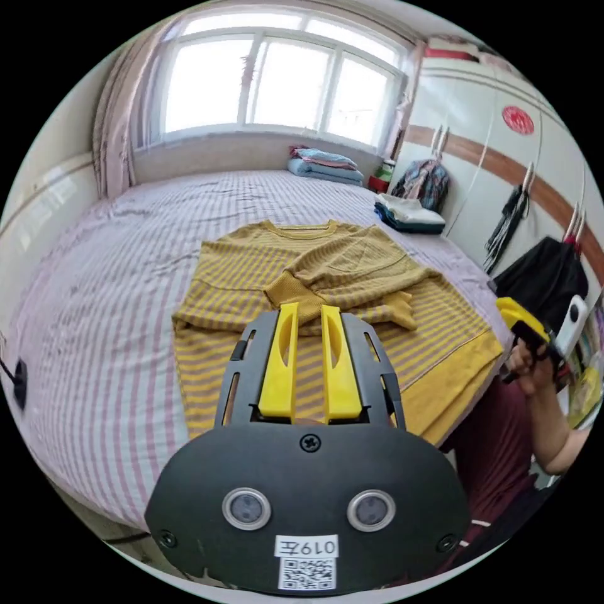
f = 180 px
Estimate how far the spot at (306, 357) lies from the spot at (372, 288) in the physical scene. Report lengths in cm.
Approximately 20.2cm.
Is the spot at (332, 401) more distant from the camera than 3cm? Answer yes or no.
yes
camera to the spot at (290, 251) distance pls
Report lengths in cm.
I'd say 42.9cm.
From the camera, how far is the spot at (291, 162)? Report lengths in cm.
Somewhere near 135.1cm.
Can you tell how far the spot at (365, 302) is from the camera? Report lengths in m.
That's 0.327m.
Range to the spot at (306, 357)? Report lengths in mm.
About 264mm.
